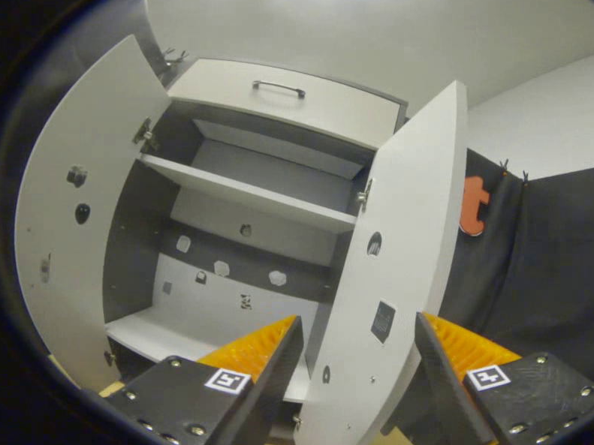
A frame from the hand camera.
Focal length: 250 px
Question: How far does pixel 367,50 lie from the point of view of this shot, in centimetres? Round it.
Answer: approximately 130 centimetres

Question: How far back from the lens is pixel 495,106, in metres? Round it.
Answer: approximately 1.20 metres

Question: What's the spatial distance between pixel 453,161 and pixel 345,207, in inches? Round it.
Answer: approximately 20 inches

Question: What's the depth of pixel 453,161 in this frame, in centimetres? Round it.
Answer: approximately 17 centimetres

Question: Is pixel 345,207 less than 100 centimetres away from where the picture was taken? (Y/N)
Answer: Y

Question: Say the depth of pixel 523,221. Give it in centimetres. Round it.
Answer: approximately 70 centimetres

